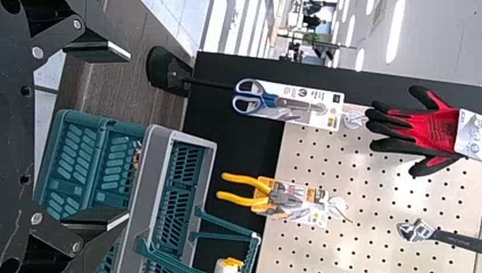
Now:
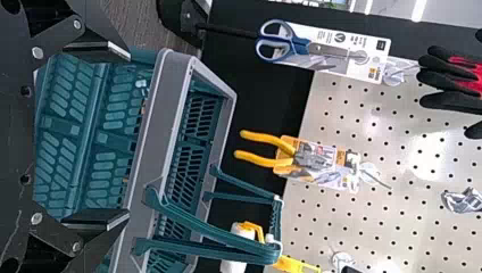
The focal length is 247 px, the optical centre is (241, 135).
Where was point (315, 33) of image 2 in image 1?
[282, 89]
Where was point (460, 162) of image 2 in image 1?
[416, 193]
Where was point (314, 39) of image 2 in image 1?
[281, 94]
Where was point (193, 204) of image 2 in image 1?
[180, 243]
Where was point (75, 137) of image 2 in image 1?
[78, 196]
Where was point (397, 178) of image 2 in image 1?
[364, 210]
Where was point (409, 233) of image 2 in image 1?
[379, 261]
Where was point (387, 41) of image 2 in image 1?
[341, 95]
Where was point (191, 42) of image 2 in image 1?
[178, 93]
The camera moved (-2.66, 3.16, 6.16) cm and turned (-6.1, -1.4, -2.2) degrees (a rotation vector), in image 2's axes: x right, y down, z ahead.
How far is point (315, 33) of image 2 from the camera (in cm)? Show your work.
Same point in image 1: (282, 89)
Lens distortion: small
Corrected for the turn = (282, 89) rotated by (6.1, 1.4, 2.2) degrees = (292, 63)
Shift in y = 63 - 33 = 30 px
Pixels from centre = 63 - 135 = -72 px
Depth = (focal length · move down - pixels from centre · move ahead) / shift = (247 · 3.16 - (-72) · 6.16) / 30 = (780.52 - (-443.52)) / 30 = 1224.04 / 30 = 40.8 cm
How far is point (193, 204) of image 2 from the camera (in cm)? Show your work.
Same point in image 1: (180, 243)
Lens distortion: small
Corrected for the turn = (180, 243) rotated by (6.1, 1.4, 2.2) degrees = (185, 210)
Shift in x = 185 - 193 = -8 px, too small to triangulate
Depth ≈ 40.1 cm
